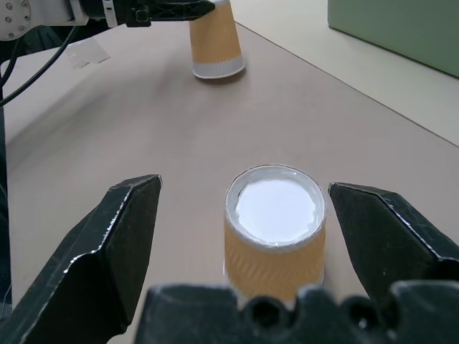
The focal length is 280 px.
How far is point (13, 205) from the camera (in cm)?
26.9
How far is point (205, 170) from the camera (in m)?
0.27
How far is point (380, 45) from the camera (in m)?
0.38
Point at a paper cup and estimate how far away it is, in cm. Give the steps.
Pixel: (216, 48)
Opposite edges: (191, 45), (236, 34)
Size in pixels = sqrt((236 - 191)^2 + (45 - 34)^2) = 46 px
Real size: about 5.7 cm
Depth = focal length * real size / size in pixels = 280 * 5.7 / 46 = 34.7 cm
